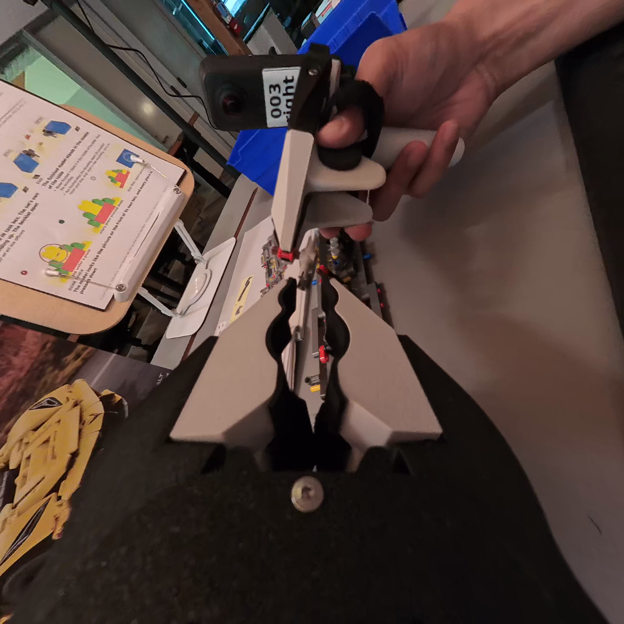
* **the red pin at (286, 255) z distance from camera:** 13.9 centimetres
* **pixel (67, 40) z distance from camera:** 319.8 centimetres
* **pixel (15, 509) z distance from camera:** 25.1 centimetres
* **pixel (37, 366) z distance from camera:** 29.4 centimetres
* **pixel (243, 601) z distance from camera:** 3.8 centimetres
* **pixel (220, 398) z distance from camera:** 7.2 centimetres
